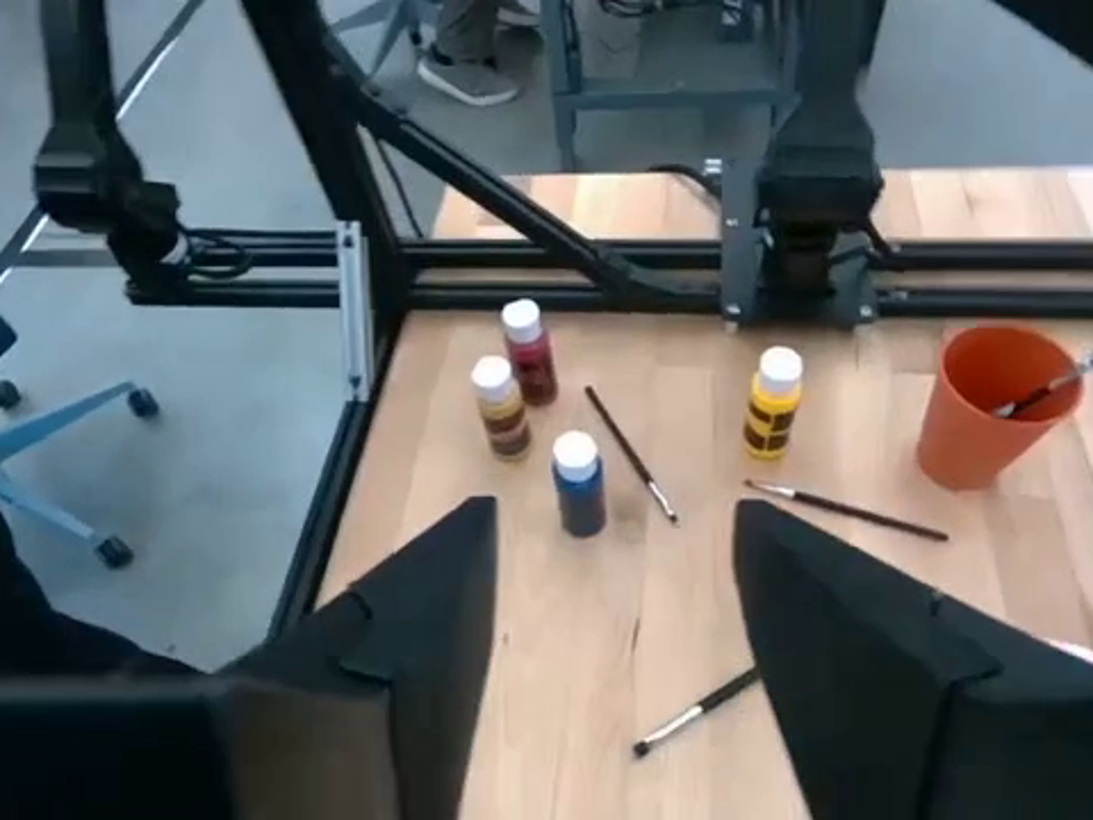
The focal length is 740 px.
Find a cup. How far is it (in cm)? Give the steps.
Position in the image: (1005, 361)
Edge pixels: (918, 457), (1051, 340)
Span in pixels = √((1051 - 918)² + (457 - 340)²) = 177 px
Physical span ≈ 11.4 cm
Depth = focal length × physical span / span in pixels = 740 × 11.4 / 177 = 47.7 cm
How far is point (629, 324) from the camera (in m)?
0.655
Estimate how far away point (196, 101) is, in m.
2.576
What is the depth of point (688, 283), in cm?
64.4
